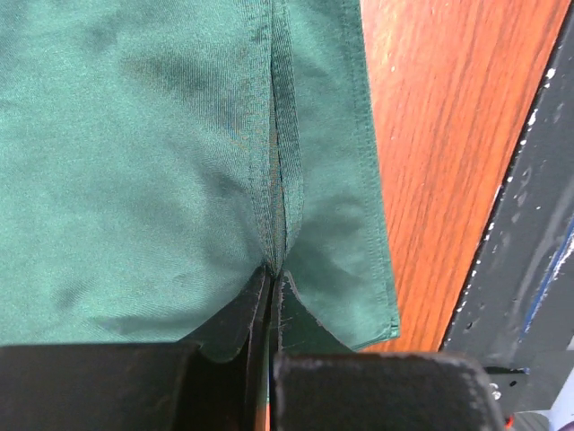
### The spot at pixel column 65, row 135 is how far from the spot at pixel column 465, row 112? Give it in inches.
7.9 inches.

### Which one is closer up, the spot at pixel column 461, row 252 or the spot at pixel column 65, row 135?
The spot at pixel column 65, row 135.

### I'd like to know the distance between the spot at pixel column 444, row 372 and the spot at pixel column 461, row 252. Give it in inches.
8.6 inches.

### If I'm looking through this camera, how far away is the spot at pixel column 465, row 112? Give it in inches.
7.6 inches.

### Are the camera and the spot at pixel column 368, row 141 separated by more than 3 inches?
Yes.

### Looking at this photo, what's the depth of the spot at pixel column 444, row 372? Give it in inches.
1.3 inches.

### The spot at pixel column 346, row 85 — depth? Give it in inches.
6.8 inches.

